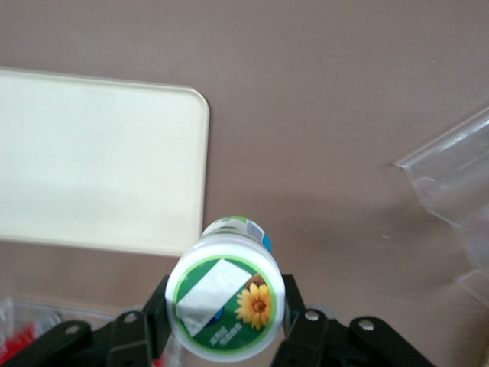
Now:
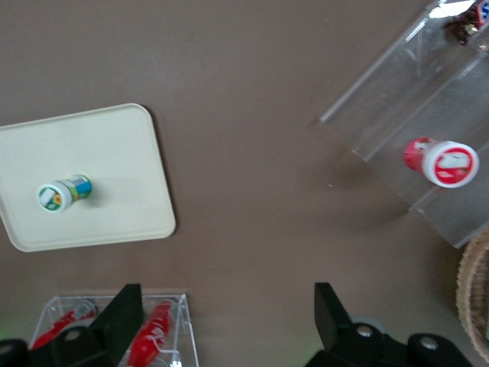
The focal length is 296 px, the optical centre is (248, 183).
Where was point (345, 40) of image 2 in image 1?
[446, 88]
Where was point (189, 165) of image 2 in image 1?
[236, 178]
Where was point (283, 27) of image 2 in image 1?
[386, 56]
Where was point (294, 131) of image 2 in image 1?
[365, 170]
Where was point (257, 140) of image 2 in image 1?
[322, 169]
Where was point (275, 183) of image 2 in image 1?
[327, 221]
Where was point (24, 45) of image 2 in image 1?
out of view
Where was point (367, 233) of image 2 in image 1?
[407, 295]
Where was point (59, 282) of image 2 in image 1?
[20, 283]
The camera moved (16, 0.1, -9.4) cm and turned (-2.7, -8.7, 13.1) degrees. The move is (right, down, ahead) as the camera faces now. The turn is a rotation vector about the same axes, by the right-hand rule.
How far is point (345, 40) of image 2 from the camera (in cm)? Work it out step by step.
Match in image 1: (446, 88)
Lens distortion: small
With the camera's turn undone = (446, 88) rotated by (2.7, 8.7, -13.1) degrees = (490, 5)
Disparity in x = 490 - 345 = 145 px
Pixels from centre = 490 - 248 = 242 px
Depth = (focal length * move right - pixels from centre * move ahead) / disparity = (296 * 16 - 242 * (-9.4)) / 145 = (4736 - (-2274.8)) / 145 = 7010.8 / 145 = 48.4 cm
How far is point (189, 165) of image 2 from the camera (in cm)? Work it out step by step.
Match in image 1: (236, 178)
Lens distortion: small
With the camera's turn undone = (236, 178) rotated by (2.7, 8.7, -13.1) degrees = (278, 162)
Disparity in x = 278 - 189 = 89 px
Pixels from centre = 278 - 248 = 30 px
Depth = (focal length * move right - pixels from centre * move ahead) / disparity = (296 * 16 - 30 * (-9.4)) / 89 = (4736 - (-282)) / 89 = 5018 / 89 = 56.4 cm
